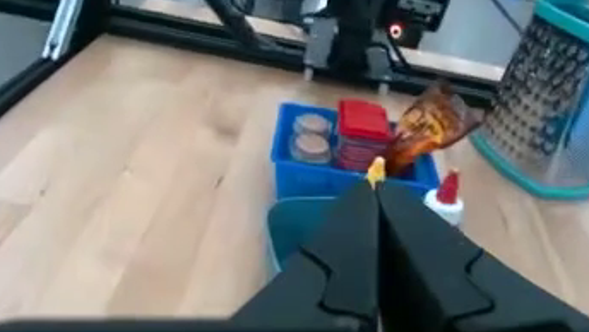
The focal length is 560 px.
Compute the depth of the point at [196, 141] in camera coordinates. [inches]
Somewhere near 23.4 in.
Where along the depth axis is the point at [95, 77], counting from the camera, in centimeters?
67.1 cm from the camera.
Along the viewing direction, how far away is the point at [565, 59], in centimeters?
Depth: 57.0 cm.
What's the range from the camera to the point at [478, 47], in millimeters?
3250 mm, roughly.
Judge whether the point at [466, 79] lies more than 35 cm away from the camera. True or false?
True.
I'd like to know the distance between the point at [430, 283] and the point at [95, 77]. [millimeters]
666 mm
